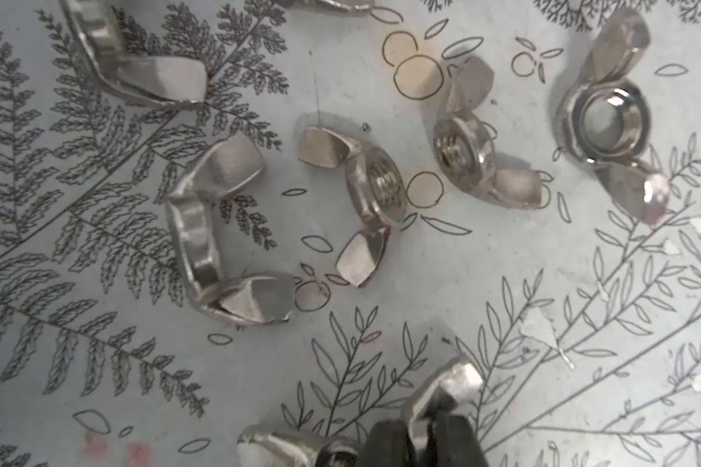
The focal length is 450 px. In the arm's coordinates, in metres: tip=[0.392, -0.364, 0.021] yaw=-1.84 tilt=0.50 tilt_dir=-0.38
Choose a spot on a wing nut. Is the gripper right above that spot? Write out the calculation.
Wing nut: pixel (305, 465)
Where the gripper would land: (412, 437)
Gap right in the picture ≈ -0.021 m
Gap up in the picture ≈ -0.003 m
Picture right, in the arm's axes = (cos(yaw), sin(yaw)) = (cos(-1.84), sin(-1.84)) = (-0.266, -0.964)
Picture up, in the arm's axes = (-sin(yaw), cos(yaw)) = (0.964, -0.266)
Move = gap right × picture right + gap up × picture up = -0.021 × (-0.266, -0.964) + (-0.003) × (0.964, -0.266) = (0.003, 0.021) m
Goal = tip + move = (0.392, -0.364) + (0.003, 0.021) = (0.395, -0.343) m
Distance to move = √(0.003² + 0.021²) = 0.021 m
Lined up (within 0.02 m)? 0.021 ≥ 0.02, so no
